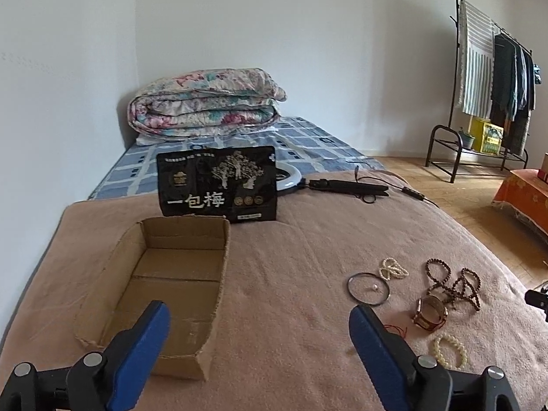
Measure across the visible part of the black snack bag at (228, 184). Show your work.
Physical size ~ 23.2 cm
Endpoints: (158, 188), (275, 183)
Apparent size = sqrt((275 - 158)**2 + (188 - 183)**2) = 117 px
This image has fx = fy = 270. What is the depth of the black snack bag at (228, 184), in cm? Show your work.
Distance = focal length * physical size / apparent size = 270 * 23.2 / 117 = 53.5 cm
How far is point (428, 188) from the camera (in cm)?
149.7
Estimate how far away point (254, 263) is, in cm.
44.3
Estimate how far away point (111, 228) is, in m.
0.53
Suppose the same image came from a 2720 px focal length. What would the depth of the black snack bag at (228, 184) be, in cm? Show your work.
Distance = focal length * physical size / apparent size = 2720 * 23.2 / 117 = 539.4 cm
